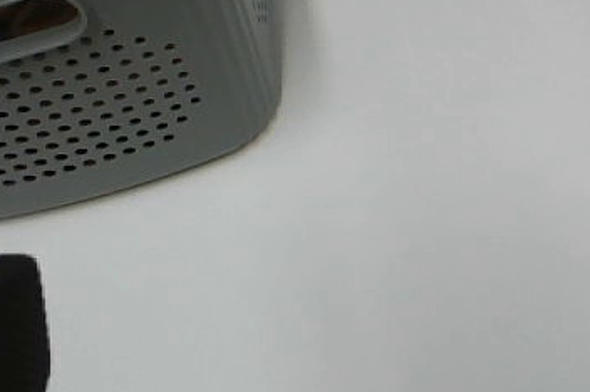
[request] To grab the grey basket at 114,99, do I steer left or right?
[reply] left
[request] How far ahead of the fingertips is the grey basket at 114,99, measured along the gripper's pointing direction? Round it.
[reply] 26 cm
